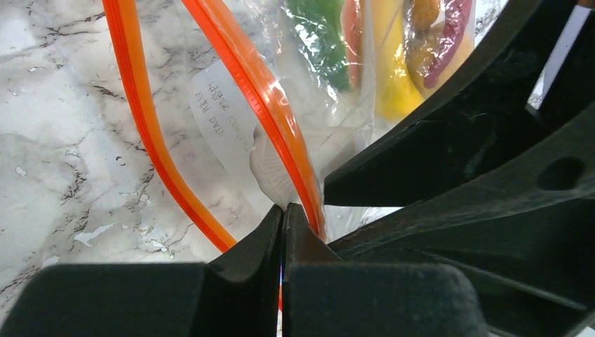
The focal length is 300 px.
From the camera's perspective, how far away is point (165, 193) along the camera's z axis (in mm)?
181

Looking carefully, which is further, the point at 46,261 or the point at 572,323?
the point at 46,261

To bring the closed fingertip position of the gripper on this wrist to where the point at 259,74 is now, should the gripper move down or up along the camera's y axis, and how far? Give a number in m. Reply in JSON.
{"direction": "up", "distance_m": 0.054}

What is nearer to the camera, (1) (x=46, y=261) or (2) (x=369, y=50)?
(1) (x=46, y=261)

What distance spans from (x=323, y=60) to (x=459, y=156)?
0.416 feet

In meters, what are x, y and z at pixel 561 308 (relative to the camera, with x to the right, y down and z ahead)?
(0.079, 0.041, 0.091)

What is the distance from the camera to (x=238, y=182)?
8.19 inches

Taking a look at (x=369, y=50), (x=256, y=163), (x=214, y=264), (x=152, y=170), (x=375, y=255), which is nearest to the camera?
(x=214, y=264)

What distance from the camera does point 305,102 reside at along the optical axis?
0.223 metres

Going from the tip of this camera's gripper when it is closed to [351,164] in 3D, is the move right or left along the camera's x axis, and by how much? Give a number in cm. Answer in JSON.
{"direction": "right", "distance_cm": 3.1}

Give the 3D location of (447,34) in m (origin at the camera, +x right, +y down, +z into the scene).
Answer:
(0.109, -0.102, 0.224)

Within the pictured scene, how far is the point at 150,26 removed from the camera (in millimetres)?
157

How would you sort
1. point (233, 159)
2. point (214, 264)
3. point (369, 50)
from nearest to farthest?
point (214, 264) → point (233, 159) → point (369, 50)

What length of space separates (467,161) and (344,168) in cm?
5.3

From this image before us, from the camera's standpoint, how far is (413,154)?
133 millimetres

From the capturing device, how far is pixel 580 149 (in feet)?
0.220

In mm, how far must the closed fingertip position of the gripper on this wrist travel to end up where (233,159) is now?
70

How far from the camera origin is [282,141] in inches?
4.67

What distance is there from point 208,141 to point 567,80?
17.2 cm

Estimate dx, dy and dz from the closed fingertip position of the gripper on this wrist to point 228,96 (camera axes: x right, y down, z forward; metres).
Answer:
(-0.038, -0.066, 0.041)

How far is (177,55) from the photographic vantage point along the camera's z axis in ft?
0.550

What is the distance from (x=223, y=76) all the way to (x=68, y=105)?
0.081m

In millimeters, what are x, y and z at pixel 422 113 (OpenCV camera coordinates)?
(51, -25, 127)

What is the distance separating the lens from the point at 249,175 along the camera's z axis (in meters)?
0.212

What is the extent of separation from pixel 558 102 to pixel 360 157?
7.4 centimetres

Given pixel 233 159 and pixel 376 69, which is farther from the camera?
pixel 376 69
